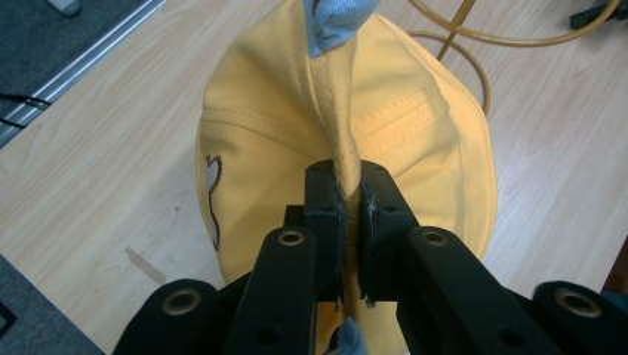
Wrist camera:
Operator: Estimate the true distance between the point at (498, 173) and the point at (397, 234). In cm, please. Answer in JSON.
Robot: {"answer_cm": 33.3}
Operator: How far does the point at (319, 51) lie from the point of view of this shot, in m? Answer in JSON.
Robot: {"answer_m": 0.099}
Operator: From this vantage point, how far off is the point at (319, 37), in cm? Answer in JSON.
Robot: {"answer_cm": 9.8}
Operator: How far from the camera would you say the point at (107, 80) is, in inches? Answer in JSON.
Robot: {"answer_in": 15.0}
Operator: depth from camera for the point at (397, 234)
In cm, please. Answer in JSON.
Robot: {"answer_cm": 8.0}
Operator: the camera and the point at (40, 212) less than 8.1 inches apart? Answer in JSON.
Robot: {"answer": false}
